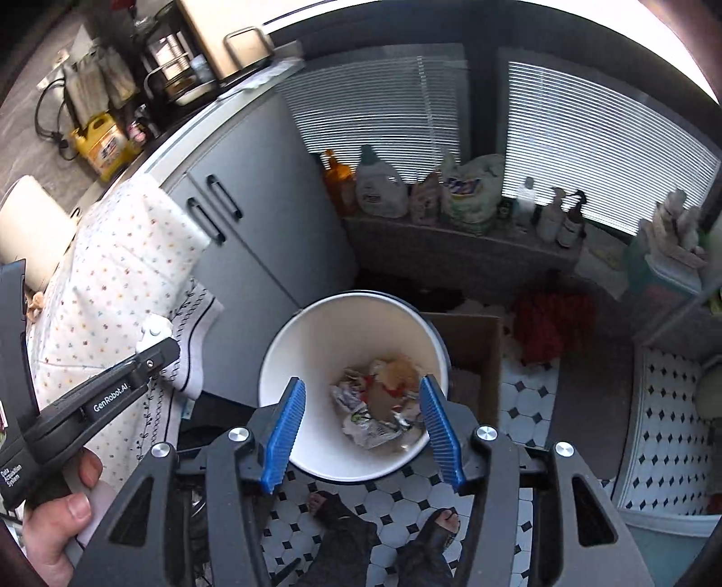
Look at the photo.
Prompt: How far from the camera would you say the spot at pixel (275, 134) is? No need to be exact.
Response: 530 millimetres

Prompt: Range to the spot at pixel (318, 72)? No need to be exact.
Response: 541 millimetres

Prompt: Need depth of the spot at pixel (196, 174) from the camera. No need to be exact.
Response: 395 millimetres

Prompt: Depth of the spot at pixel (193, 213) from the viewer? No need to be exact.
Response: 417 millimetres

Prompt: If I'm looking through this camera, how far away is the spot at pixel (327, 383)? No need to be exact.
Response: 494 millimetres

